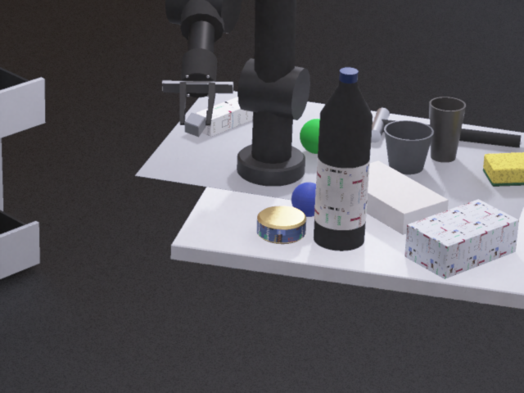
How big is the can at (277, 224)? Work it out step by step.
Actual size ~ 8.4 cm
Edge pixels: (256, 224), (305, 224)
Size in the image = 305 - 256 = 49 px
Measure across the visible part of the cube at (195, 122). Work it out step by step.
Actual size ~ 3.3 cm
Edge pixels: (191, 133), (199, 114)
Size in the image = sqrt((199 - 191)**2 + (133 - 114)**2) = 21 px
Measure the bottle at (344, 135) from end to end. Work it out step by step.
Actual size ~ 31.7 cm
Edge pixels: (339, 251), (348, 68)
Size in the image = sqrt((348 - 339)**2 + (251 - 68)**2) = 183 px
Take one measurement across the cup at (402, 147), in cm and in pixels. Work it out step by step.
Actual size ~ 7.6 cm
Edge pixels: (386, 147), (428, 147)
Size in the image = 428 - 386 = 42 px
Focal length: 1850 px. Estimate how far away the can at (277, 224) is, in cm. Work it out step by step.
Depth = focal length * actual size / size in the image = 1850 * 8.4 / 49 = 317.1 cm
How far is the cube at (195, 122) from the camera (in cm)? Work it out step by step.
Depth = focal length * actual size / size in the image = 1850 * 3.3 / 21 = 290.7 cm
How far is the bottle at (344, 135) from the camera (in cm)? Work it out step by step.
Depth = focal length * actual size / size in the image = 1850 * 31.7 / 183 = 320.5 cm
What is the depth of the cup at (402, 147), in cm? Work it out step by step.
Depth = focal length * actual size / size in the image = 1850 * 7.6 / 42 = 334.8 cm
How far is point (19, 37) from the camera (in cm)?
623.3
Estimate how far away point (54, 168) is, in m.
5.322
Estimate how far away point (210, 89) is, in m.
3.034
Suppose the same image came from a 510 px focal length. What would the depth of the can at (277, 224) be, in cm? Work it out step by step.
Depth = focal length * actual size / size in the image = 510 * 8.4 / 49 = 87.4 cm
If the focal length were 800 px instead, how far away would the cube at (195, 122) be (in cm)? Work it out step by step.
Depth = focal length * actual size / size in the image = 800 * 3.3 / 21 = 125.7 cm
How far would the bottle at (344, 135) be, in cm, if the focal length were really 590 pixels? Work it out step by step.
Depth = focal length * actual size / size in the image = 590 * 31.7 / 183 = 102.2 cm
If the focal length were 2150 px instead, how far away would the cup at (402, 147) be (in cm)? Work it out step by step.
Depth = focal length * actual size / size in the image = 2150 * 7.6 / 42 = 389.0 cm
